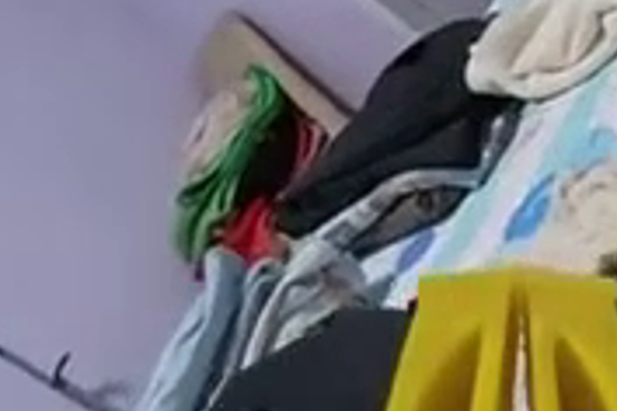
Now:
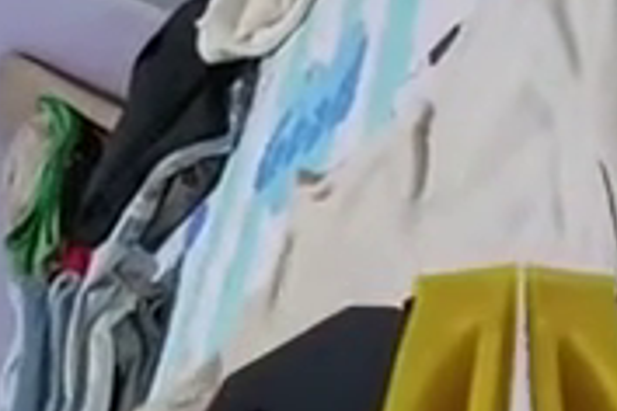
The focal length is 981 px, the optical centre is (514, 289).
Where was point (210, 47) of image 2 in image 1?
[479, 76]
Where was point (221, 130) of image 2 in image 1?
[471, 163]
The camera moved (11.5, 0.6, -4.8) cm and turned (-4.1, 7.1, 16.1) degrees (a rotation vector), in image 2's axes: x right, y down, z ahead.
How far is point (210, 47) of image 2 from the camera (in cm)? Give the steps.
In image 1: (479, 76)
Lens distortion: too large to triangulate
Depth ≈ 113.1 cm
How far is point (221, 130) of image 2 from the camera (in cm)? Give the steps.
In image 1: (471, 163)
Lens distortion: too large to triangulate
Depth ≈ 111.6 cm
